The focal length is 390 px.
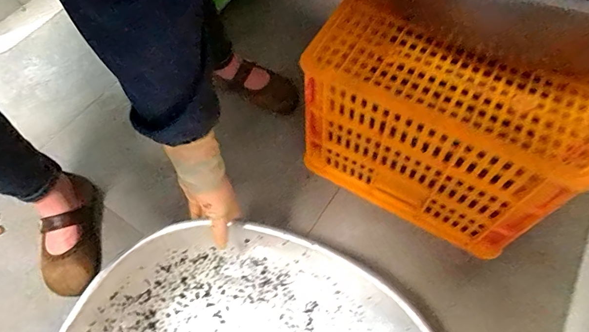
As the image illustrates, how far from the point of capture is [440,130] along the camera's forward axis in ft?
1.604

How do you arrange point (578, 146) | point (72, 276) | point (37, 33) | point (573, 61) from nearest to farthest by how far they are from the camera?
point (578, 146)
point (573, 61)
point (72, 276)
point (37, 33)

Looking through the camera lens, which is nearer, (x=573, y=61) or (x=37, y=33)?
(x=573, y=61)

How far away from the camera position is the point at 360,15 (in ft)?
1.927

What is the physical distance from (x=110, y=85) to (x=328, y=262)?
2.694 ft

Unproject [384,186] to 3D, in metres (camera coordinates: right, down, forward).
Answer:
(0.164, 0.036, 0.703)

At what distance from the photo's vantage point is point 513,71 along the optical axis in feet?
1.747

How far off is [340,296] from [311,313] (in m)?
0.052

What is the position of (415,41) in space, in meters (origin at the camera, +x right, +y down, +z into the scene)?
(0.181, -0.185, 0.564)

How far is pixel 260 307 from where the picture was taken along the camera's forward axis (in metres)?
0.600

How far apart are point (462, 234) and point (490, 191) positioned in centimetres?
15.4

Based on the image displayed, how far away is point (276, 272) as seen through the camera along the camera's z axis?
0.594 metres

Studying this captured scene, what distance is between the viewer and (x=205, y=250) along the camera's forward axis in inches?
23.35

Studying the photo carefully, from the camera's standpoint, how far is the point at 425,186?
24.89 inches

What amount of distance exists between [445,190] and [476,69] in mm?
193

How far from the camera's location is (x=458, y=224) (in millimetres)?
659

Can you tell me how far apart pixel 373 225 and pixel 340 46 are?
1.200ft

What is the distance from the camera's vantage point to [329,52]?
0.562 metres

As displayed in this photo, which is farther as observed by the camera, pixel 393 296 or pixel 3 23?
pixel 3 23

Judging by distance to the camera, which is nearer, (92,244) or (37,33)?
(92,244)

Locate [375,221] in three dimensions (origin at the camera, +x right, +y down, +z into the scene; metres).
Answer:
(0.163, 0.109, 0.771)

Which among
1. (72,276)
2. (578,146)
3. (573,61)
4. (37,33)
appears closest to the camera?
(578,146)

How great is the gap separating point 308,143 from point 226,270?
0.279 m
